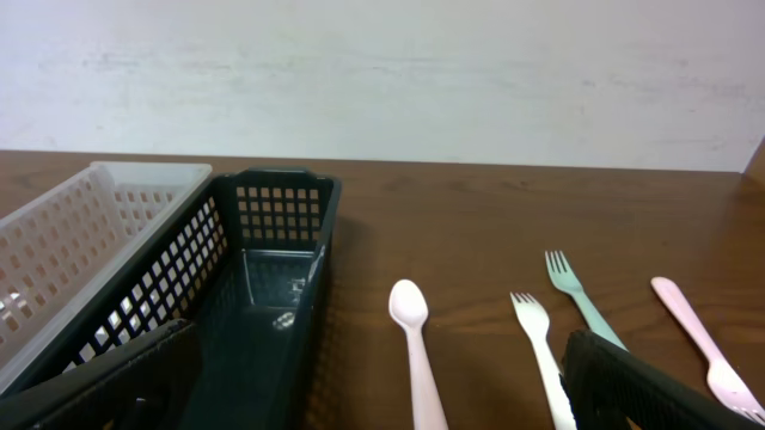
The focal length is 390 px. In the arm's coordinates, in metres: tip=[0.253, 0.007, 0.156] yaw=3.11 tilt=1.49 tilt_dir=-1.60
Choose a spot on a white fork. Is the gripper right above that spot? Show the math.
White fork: pixel (530, 311)
Going straight down, the gripper lands: below the image
Error right in the image ≈ 0.124 m
Error up in the image ≈ 0.188 m
Image right, in the arm's axes = (cos(yaw), sin(yaw)) = (cos(3.11), sin(3.11)) = (-1.000, 0.032)
Image up, in the arm's axes = (-sin(yaw), cos(yaw)) = (-0.032, -1.000)
Move = error right × image right + error up × image up = 0.124 × (-1.000, 0.032) + 0.188 × (-0.032, -1.000) = (-0.130, -0.184) m
Target = tip + move = (0.253, 0.007) + (-0.130, -0.184) = (0.123, -0.177) m
Distance to move = √((-0.130)² + (-0.184)²) = 0.225 m
Lined up (within 0.02 m)? 0.225 ≥ 0.02, so no
